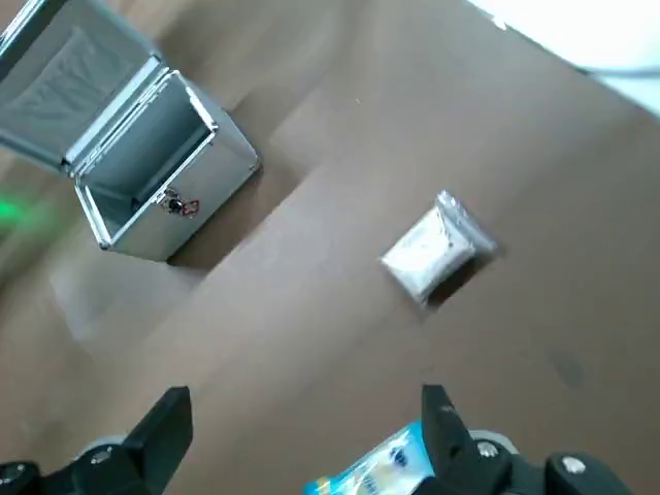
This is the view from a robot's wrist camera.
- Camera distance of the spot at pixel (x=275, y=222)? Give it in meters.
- The camera is 0.606 m from the spot at pixel (x=275, y=222).
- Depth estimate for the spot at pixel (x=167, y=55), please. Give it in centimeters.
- Maybe 79.4 cm.
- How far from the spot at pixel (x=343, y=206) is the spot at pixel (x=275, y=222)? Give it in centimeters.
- Around 11.1 cm.
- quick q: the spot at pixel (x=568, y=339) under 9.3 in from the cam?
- no
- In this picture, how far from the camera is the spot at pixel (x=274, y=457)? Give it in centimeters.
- The depth is 52.8 cm.
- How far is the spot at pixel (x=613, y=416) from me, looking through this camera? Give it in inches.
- I'd estimate 15.6 in.
